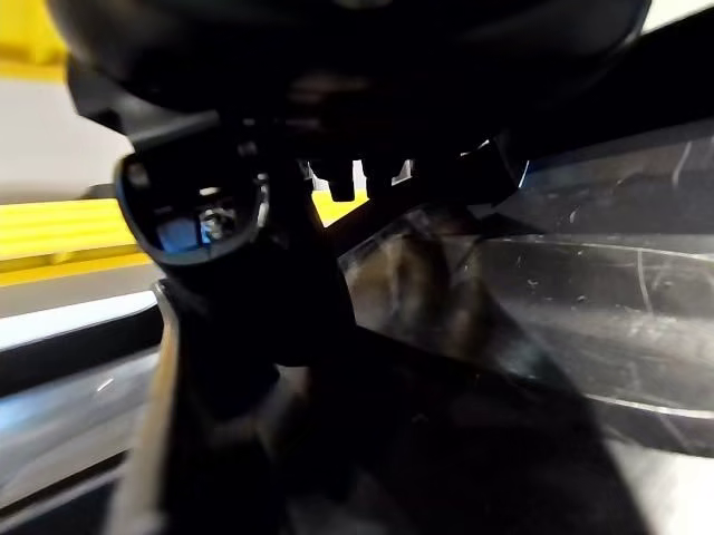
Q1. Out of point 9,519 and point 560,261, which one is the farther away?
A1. Point 560,261.

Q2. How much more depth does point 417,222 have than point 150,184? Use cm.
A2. 8 cm.

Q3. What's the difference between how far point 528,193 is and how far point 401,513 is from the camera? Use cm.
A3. 6 cm.

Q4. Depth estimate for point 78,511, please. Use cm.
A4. 6 cm.

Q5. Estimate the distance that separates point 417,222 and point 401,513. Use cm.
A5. 10 cm.

